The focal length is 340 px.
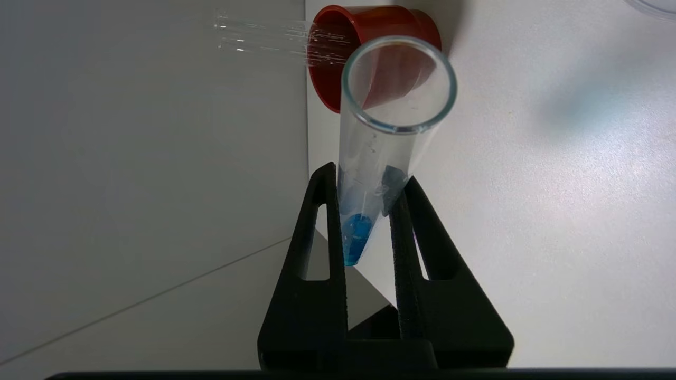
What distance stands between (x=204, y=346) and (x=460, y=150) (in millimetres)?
587

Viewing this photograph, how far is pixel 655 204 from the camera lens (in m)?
0.204

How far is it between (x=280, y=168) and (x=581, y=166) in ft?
1.317

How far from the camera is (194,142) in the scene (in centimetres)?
44.0

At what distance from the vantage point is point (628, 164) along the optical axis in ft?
0.686

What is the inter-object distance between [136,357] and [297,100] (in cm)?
48.8

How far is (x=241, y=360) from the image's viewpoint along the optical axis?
722mm

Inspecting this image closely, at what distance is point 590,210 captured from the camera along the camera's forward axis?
23.4cm

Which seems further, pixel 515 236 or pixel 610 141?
pixel 515 236

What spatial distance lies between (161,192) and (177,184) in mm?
22

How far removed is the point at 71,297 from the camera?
44.0cm

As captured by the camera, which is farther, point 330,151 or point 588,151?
point 330,151

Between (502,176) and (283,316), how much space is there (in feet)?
0.855

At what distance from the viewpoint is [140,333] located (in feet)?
1.749

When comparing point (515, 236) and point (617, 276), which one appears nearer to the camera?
point (617, 276)

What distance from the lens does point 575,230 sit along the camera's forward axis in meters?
0.246

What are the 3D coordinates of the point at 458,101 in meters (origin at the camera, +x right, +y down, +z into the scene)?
(0.108, -0.074, 0.295)

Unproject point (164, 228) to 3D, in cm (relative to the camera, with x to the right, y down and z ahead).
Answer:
(-23.7, 5.7, 47.2)

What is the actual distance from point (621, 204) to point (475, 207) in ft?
0.368

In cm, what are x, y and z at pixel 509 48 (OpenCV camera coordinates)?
(12.8, -10.1, 24.6)

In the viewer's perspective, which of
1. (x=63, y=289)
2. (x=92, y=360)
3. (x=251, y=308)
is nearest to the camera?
(x=63, y=289)

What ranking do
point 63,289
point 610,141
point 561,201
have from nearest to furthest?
point 610,141, point 561,201, point 63,289

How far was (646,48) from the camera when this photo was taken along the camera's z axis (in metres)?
0.186
